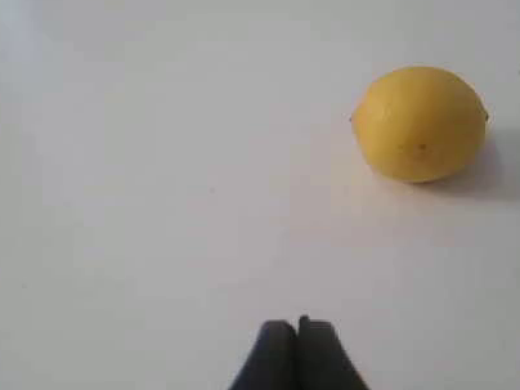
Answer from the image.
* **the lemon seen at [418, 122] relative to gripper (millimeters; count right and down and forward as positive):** +57, -5, +174
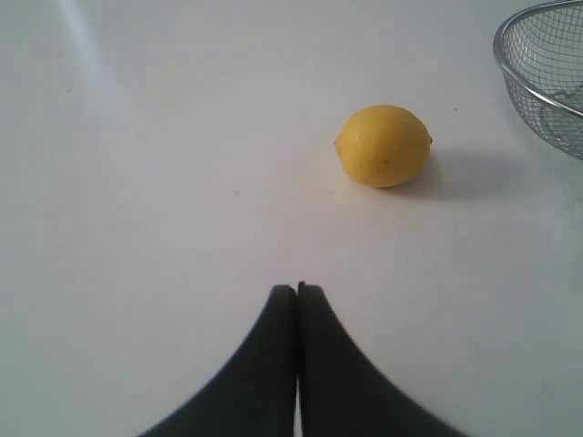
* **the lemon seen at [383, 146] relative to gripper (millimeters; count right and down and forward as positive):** +57, -4, +174
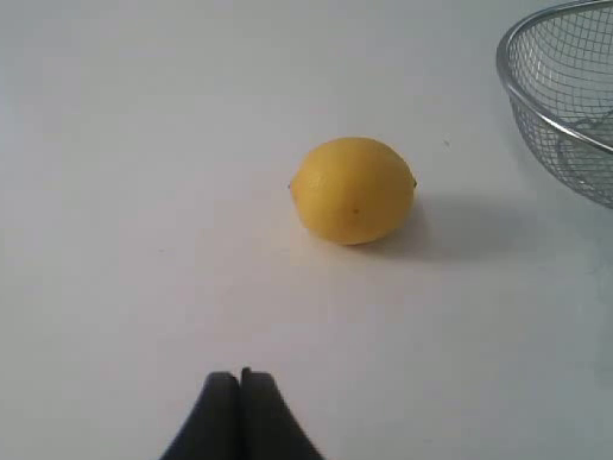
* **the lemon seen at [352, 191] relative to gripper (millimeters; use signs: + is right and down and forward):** +57, -3, +173
